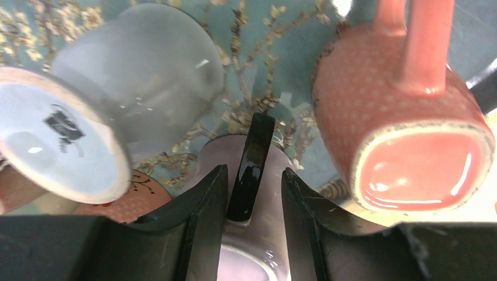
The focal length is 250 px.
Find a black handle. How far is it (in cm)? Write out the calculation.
Pixel: (252, 158)
Opposite edges: (239, 166), (262, 172)
Size in pixels = sqrt((262 - 239)**2 + (172 - 166)**2) = 24 px
Physical size ~ 1.3 cm
Distance = focal length * physical size / size in pixels = 250 * 1.3 / 24 = 13.5 cm
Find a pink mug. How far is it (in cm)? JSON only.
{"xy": [375, 99], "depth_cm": 8.8}
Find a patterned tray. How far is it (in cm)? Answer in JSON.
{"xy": [258, 64], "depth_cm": 16.3}
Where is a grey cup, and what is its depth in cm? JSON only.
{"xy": [146, 64], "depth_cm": 11.7}
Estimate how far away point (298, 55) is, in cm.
15.6
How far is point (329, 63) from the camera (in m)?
0.128
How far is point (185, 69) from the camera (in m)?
0.132
